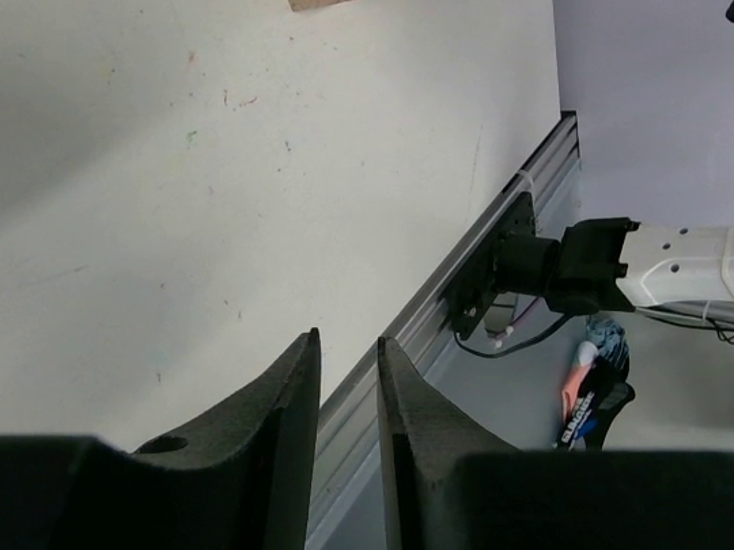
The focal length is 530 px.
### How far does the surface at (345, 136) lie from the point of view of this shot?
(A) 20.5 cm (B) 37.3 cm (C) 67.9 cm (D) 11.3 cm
(B) 37.3 cm

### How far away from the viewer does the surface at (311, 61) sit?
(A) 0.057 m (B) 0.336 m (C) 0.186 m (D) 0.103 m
(B) 0.336 m

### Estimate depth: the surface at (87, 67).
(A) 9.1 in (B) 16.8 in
(A) 9.1 in

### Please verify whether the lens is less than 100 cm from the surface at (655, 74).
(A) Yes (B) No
(A) Yes

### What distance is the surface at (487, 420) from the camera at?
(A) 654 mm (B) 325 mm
(A) 654 mm

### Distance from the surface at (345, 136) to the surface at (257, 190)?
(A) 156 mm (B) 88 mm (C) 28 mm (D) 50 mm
(B) 88 mm

